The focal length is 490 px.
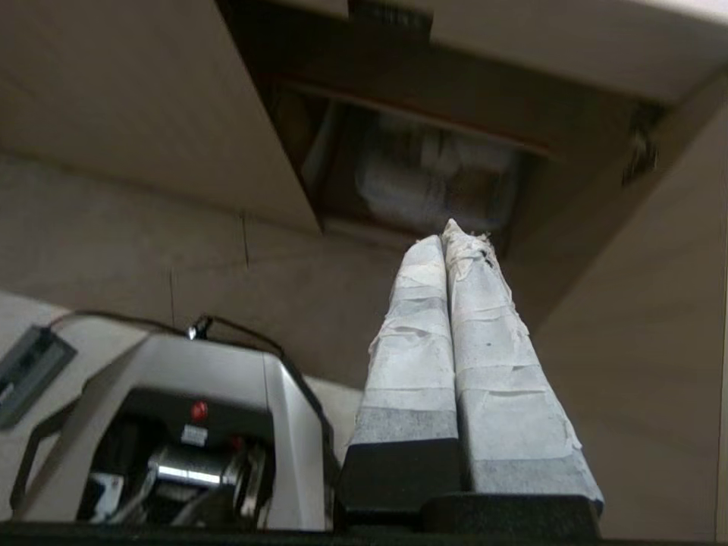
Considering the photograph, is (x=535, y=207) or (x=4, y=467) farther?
(x=4, y=467)

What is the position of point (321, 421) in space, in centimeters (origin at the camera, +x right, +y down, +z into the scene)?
(-7.7, 28.0, 93.2)

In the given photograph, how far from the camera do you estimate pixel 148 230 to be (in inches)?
48.62

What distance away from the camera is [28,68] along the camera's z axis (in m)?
0.679

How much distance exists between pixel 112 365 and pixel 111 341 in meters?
0.274

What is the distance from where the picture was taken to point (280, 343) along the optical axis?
3.869 feet

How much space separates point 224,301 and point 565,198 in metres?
0.846

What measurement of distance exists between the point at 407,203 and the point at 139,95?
0.480 meters

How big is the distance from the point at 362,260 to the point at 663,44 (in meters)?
0.928

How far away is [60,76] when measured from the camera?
2.216 feet

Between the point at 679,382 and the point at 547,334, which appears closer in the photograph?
the point at 679,382

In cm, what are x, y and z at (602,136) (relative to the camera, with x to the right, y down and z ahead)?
(26.8, -15.3, 52.7)

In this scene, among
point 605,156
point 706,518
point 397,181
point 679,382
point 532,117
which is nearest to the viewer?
point 706,518

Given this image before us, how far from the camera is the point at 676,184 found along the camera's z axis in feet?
1.148

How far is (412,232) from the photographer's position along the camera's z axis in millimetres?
1077

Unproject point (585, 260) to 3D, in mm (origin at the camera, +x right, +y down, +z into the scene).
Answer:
(243, -13, 516)

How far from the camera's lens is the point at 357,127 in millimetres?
1096

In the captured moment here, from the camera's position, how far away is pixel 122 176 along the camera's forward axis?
1165 millimetres

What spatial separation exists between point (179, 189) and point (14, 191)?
0.467m

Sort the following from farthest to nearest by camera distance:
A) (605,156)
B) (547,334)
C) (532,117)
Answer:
(532,117), (547,334), (605,156)

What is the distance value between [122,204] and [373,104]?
0.796 m

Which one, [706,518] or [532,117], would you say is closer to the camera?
[706,518]

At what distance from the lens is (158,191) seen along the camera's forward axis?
1.240m
